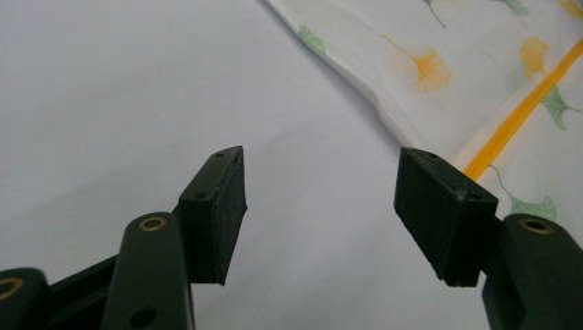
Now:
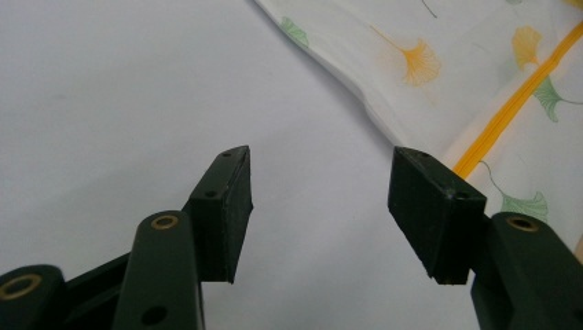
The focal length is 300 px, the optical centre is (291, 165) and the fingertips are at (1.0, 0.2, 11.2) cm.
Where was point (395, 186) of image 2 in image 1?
[402, 187]
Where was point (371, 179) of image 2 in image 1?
[381, 181]
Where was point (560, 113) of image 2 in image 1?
[567, 121]
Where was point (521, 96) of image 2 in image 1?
[529, 104]
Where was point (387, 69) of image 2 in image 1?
[399, 76]
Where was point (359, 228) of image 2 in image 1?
[366, 230]
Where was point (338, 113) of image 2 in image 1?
[352, 117]
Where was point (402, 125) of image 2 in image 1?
[415, 130]
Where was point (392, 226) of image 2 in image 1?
[399, 227]
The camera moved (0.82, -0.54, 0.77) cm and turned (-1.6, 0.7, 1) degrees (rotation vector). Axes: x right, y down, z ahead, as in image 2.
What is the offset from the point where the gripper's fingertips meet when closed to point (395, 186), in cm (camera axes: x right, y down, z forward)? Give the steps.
Match in image 1: (402, 187)
Lens distortion: small
With the camera's turn undone = (402, 187) rotated by (1.6, -0.7, -1) degrees = (398, 177)
Shift in y = 177 - 186 = -9 px, too small to triangulate
Depth ~ 9.9 cm
Right of the camera = (x - centre x) * depth / focal length = (395 - 291) * 9.9 / 300 = 3.4 cm
Down from the camera = (y - centre y) * depth / focal length = (186 - 165) * 9.9 / 300 = 0.7 cm
Offset = (right, down, depth) - fingertips = (3.4, 0.7, 9.9) - (1.0, 0.2, 11.2) = (2.4, 0.5, -1.3) cm
Between the fingers? maybe
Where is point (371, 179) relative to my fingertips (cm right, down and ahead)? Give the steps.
Match in image 1: (381, 181)
Lens distortion: small
With the camera's turn undone = (381, 181) rotated by (1.6, -0.7, -1) degrees = (377, 171)
Shift in y = 171 - 179 = -8 px, too small to triangulate
Depth ~ 18.2 cm
Right of the camera = (x - centre x) * depth / focal length = (371 - 291) * 18.2 / 300 = 4.9 cm
Down from the camera = (y - centre y) * depth / focal length = (179 - 165) * 18.2 / 300 = 0.8 cm
Offset = (right, down, depth) - fingertips = (4.9, 0.8, 18.2) - (1.0, 0.2, 11.2) = (3.9, 0.6, 7.0) cm
Between the fingers? no
